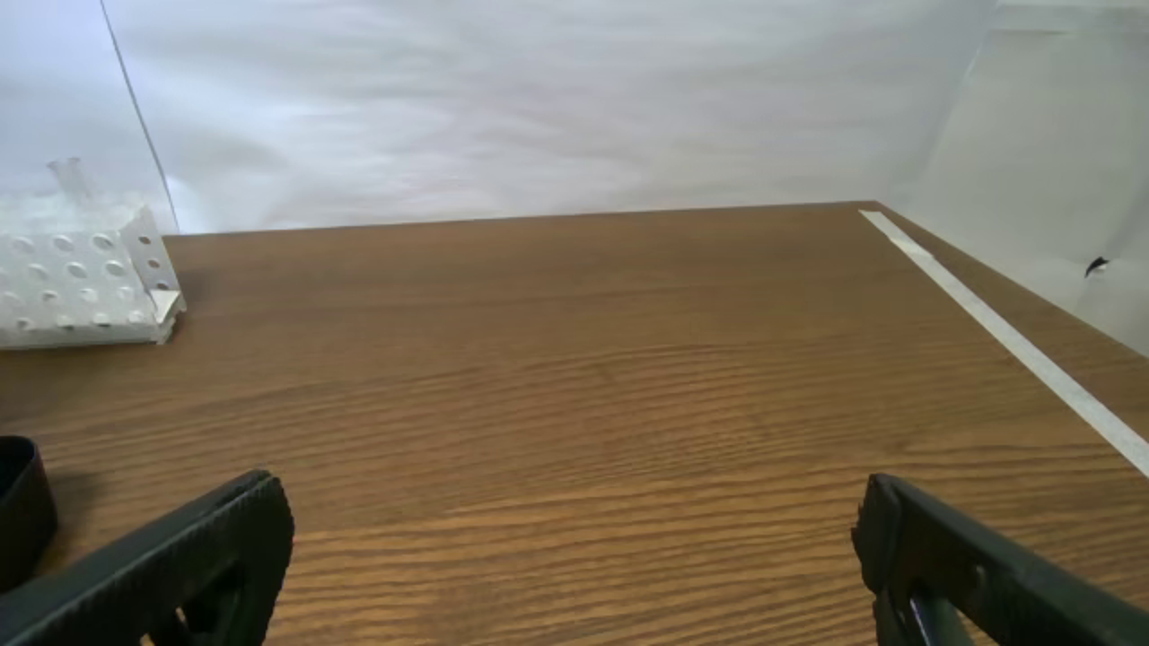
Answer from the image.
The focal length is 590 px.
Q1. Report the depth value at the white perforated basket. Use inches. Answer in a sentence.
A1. The depth of the white perforated basket is 15.0 inches.

